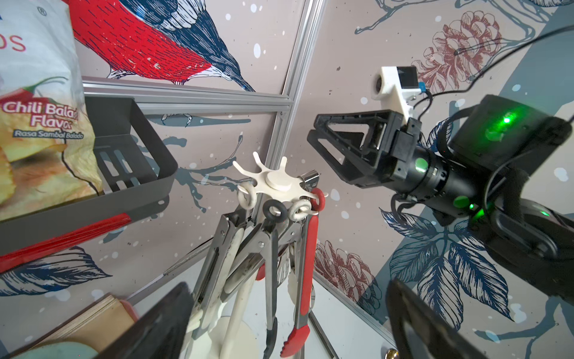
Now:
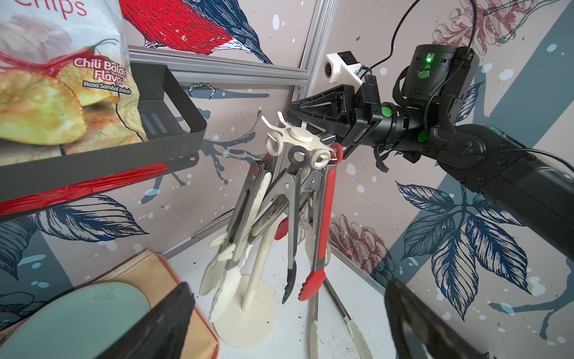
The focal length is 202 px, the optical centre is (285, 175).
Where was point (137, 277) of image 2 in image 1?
[93, 332]
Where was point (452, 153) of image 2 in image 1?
moved
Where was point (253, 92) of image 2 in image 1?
[234, 118]
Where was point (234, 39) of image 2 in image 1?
[213, 66]
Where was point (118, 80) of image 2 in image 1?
[66, 124]
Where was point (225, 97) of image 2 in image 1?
[203, 125]
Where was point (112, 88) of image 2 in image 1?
[56, 135]
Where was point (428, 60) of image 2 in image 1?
moved
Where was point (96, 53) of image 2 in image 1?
[36, 95]
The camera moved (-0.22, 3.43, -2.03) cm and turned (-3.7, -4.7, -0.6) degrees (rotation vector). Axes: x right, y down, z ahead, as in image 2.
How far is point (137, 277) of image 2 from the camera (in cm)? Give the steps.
In image 1: (93, 332)
Lens distortion: small, but non-square pixels can throw off triangulation
Depth by eye ≈ 43.0 cm
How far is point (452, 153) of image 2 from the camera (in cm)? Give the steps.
In image 1: it moved, so can't triangulate
Depth by eye ≈ 23.7 cm
